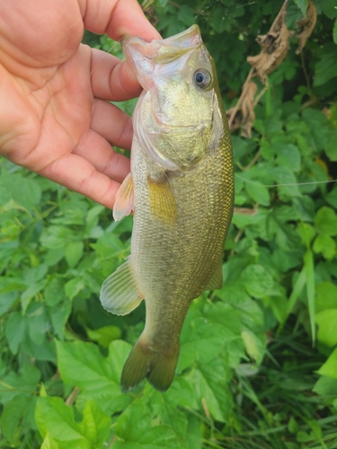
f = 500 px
> Who's farther from the camera here, pixel column 287, row 66 or pixel column 181, row 92?
pixel column 287, row 66
> Report the depth value at the green leaf at pixel column 94, row 372. Give it in cm.
39.9 centimetres
> What distance is pixel column 157, row 101 from the camera at, in cm?
38.2 centimetres
> Tell me the distance from the viewpoint to pixel column 166, row 98. Give it in cm.
38.1 centimetres
